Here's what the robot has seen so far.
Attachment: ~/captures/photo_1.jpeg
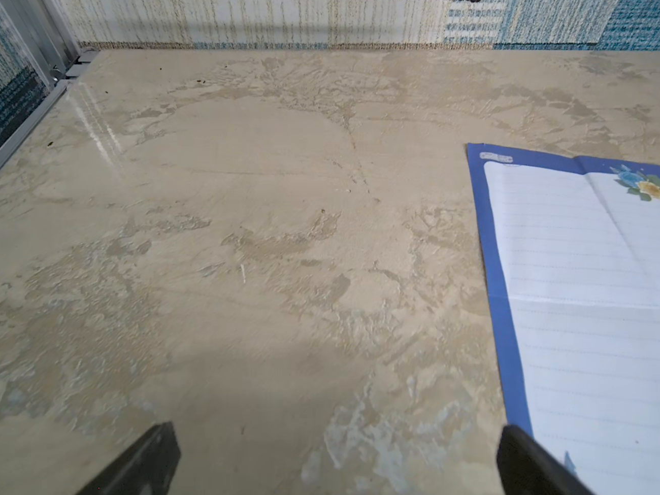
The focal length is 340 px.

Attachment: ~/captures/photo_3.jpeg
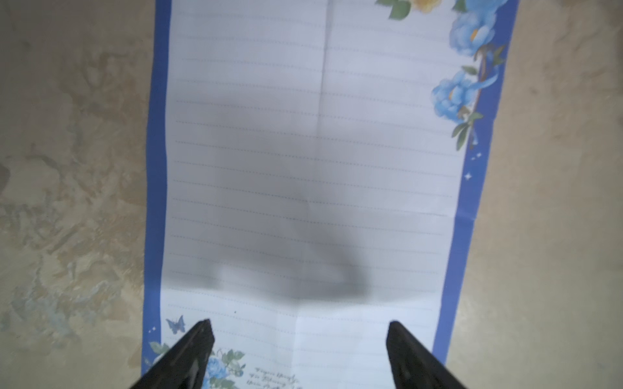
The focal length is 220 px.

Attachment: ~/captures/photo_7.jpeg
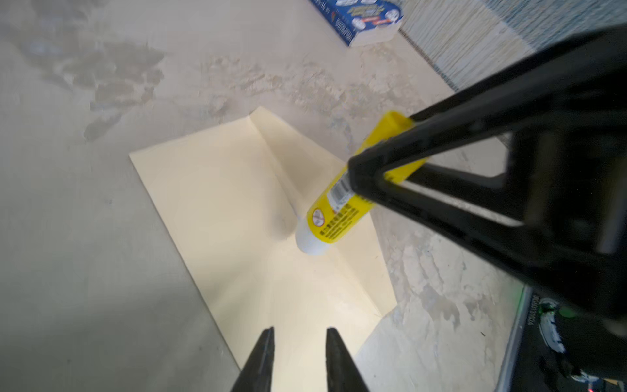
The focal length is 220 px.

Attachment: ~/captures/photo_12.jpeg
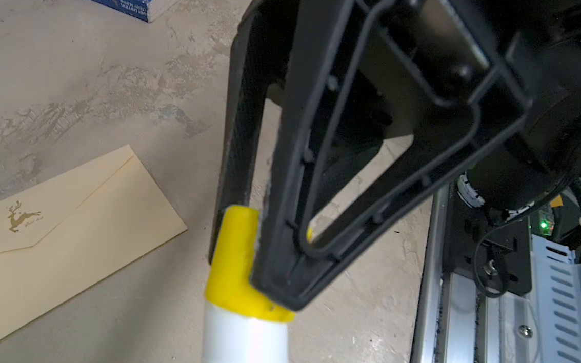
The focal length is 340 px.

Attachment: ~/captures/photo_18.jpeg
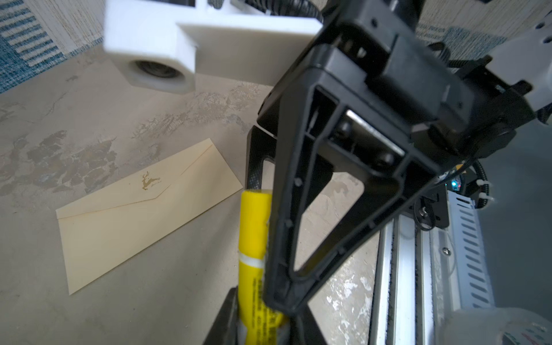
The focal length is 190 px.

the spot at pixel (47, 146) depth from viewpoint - 31 centimeters
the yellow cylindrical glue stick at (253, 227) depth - 8 centimeters
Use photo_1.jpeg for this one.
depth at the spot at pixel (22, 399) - 16 centimeters
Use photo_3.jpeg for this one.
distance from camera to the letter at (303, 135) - 11 centimeters
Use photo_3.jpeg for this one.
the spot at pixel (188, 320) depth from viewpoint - 12 centimeters
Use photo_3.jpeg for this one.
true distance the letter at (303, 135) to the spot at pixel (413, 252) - 8 centimeters
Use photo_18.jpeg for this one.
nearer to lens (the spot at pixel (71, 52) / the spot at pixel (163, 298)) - the spot at pixel (163, 298)
